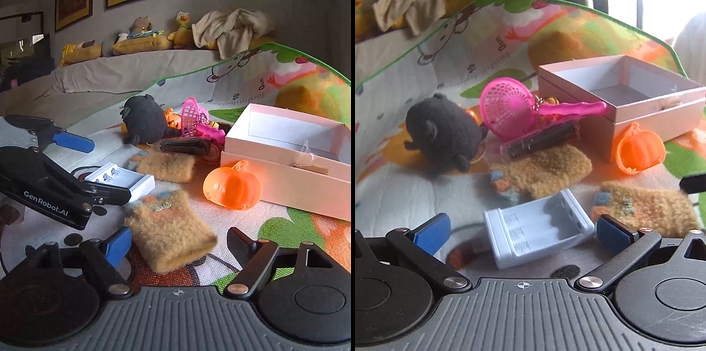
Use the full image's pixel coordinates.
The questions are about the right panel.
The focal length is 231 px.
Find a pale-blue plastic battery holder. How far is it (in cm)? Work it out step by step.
Position in the image: (537, 229)
Endpoints: (489, 241), (587, 215)
Size in the image = sqrt((587 - 489)**2 + (241 - 215)**2) = 101 px
Actual size ~ 7.4 cm
Distance = focal length * actual size / size in the image = 231 * 7.4 / 101 = 16.9 cm
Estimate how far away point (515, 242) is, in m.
0.153
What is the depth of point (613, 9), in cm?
254.1
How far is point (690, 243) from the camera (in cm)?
7.0
